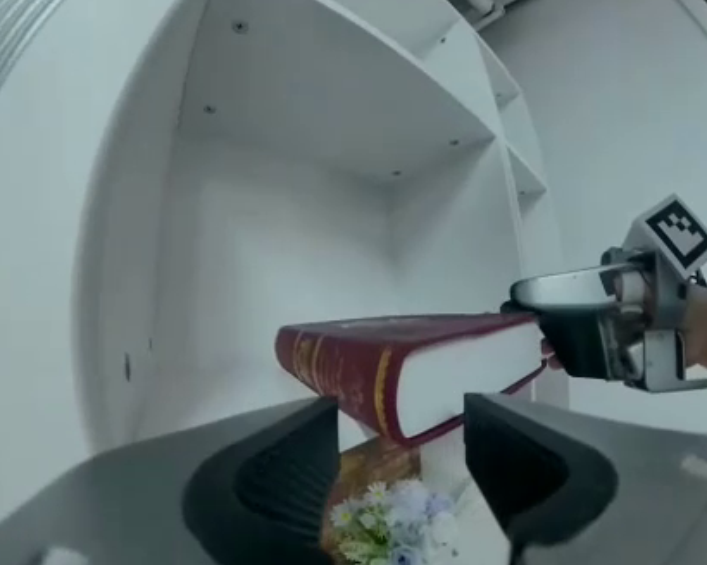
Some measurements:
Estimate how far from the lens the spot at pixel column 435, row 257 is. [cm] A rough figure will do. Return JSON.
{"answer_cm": 42}
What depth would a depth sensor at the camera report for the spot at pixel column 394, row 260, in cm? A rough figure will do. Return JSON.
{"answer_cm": 48}
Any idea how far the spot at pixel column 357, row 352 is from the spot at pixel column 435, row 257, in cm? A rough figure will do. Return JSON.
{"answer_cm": 33}
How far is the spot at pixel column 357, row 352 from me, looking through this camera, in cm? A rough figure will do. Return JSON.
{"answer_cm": 13}
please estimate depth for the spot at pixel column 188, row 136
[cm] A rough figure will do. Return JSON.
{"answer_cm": 29}
